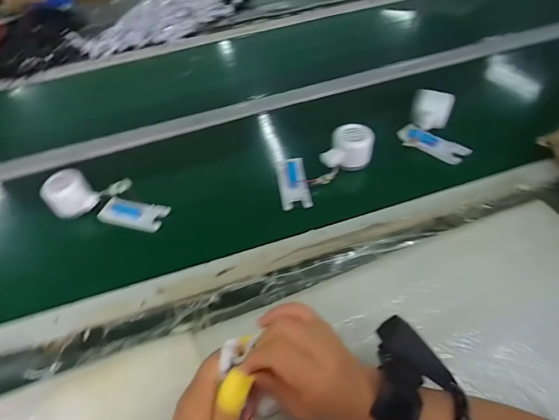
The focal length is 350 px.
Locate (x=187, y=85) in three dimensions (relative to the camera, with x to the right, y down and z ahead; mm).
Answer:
(-226, -304, 858)

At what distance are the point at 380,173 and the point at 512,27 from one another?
51.7 cm

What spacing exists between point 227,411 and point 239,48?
0.809m

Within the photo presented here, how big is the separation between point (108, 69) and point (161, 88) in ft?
0.432

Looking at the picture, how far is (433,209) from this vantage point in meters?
0.576

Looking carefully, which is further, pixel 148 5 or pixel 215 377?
pixel 148 5

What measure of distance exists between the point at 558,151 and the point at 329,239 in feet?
1.670

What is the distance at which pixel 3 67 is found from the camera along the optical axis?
829 millimetres

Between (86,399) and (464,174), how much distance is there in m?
0.574

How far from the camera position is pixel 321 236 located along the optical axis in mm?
493

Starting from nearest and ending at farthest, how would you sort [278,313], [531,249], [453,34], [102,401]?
[278,313] → [102,401] → [531,249] → [453,34]

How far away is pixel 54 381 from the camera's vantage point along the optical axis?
14.94 inches

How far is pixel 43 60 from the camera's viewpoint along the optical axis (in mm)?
861

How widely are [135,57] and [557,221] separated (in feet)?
2.965

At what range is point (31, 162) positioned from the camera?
0.665 meters

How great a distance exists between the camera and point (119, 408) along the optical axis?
35.5cm

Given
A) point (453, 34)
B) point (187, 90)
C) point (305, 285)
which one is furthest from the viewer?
point (453, 34)

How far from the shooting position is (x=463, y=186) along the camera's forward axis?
553 mm

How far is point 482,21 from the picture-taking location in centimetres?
98.3

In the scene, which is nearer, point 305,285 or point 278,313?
point 278,313

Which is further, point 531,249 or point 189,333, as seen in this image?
point 531,249

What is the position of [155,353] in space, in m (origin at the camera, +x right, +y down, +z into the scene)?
(-0.139, 0.160, 0.391)

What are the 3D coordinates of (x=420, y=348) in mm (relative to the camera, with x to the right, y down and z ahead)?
(125, 123, 323)
